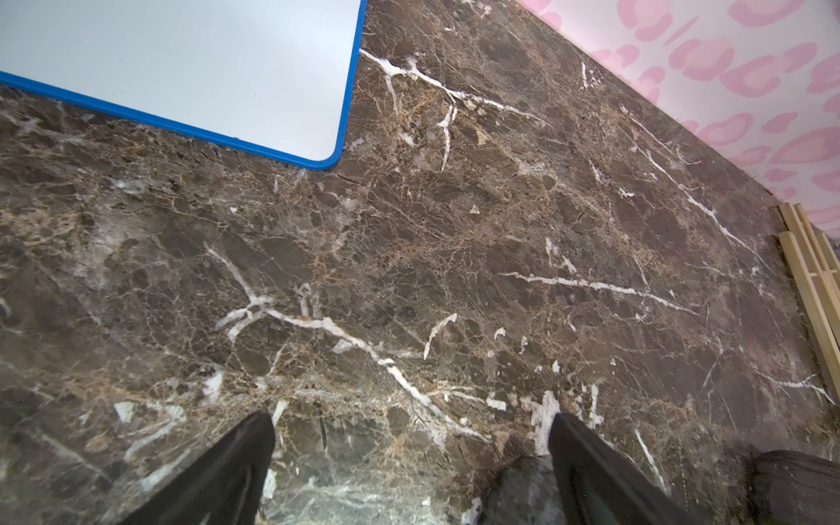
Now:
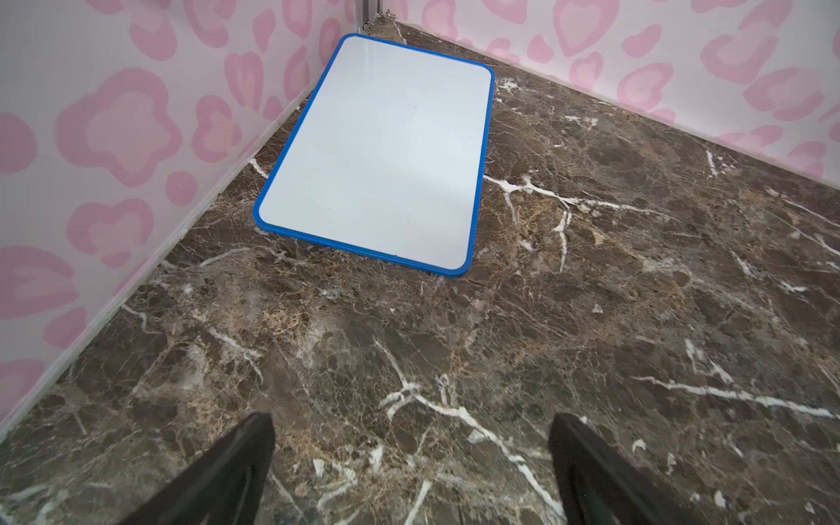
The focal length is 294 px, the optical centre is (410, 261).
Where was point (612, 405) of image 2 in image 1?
[480, 300]
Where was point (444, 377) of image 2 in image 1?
[305, 287]
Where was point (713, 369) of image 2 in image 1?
[563, 262]
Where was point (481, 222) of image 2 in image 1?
[355, 107]
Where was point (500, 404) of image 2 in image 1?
[371, 310]
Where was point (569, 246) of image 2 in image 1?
[453, 144]
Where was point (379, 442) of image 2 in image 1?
[218, 369]
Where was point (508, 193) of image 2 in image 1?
[390, 76]
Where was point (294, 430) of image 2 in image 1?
[77, 372]
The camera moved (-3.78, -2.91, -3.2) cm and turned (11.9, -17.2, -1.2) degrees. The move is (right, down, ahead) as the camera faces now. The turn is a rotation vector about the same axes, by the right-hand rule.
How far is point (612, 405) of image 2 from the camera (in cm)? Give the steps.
Match in image 1: (480, 300)
Lens distortion: small, but non-square pixels can throw off triangulation
Estimated depth ≈ 23.6 cm
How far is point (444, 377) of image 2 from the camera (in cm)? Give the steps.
Match in image 1: (305, 287)
Lens distortion: small
With the camera's turn undone = (305, 287) rotated by (-11.9, 17.2, 1.2) degrees = (394, 346)
Shift in x = 394 - 444 = -50 px
Pixels from centre = 394 - 410 = -16 px
Depth = (focal length · move right - pixels from centre · move ahead) / shift = (294 · (-3.78) - (-16) · (-3.2)) / (-50) = (-1111.32 - 51.2) / (-50) = -1162.52 / (-50) = 23.3 cm
